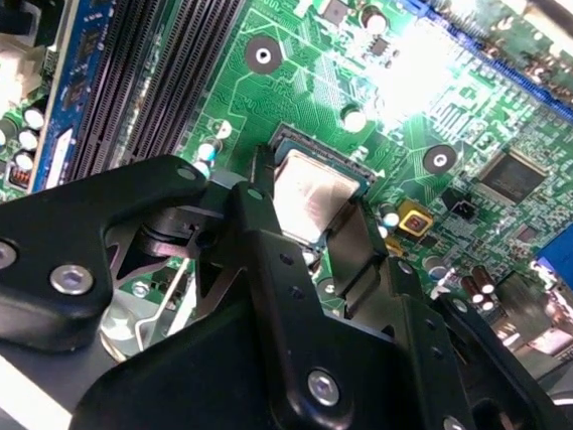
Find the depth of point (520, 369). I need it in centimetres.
10.5 cm
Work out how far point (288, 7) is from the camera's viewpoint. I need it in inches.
4.8 in
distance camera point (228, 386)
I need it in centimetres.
6.3 cm
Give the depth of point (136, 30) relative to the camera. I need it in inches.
4.7 in
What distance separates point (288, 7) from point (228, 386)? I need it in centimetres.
10.9 cm
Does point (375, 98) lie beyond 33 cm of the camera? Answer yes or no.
no
